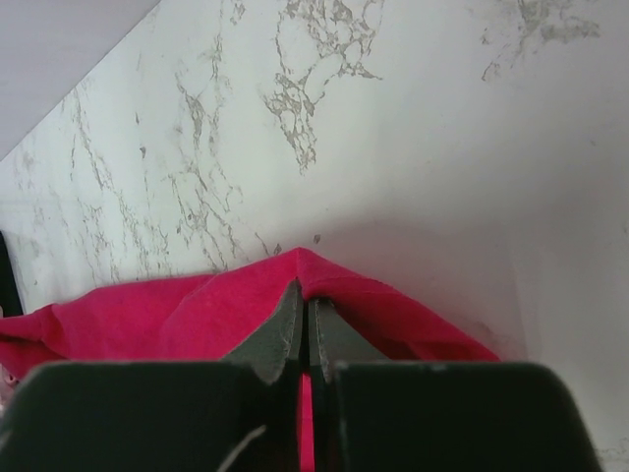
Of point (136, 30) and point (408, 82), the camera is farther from point (136, 30).
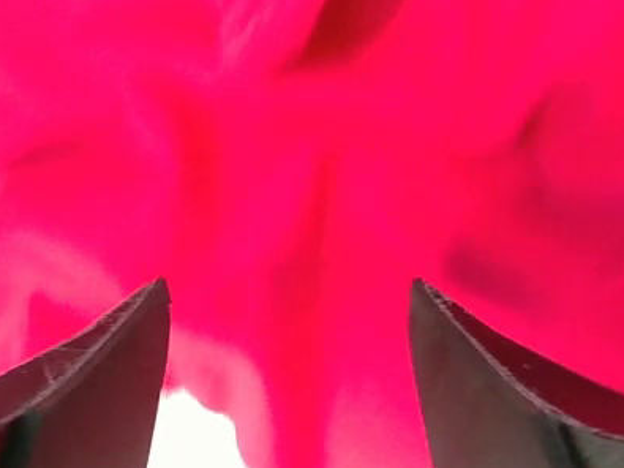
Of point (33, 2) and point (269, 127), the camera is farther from point (33, 2).
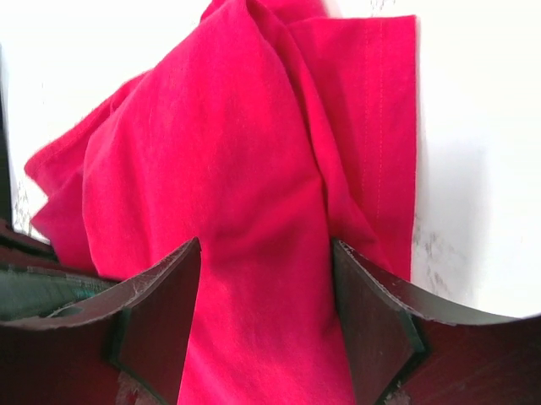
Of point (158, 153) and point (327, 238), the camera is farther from point (158, 153).
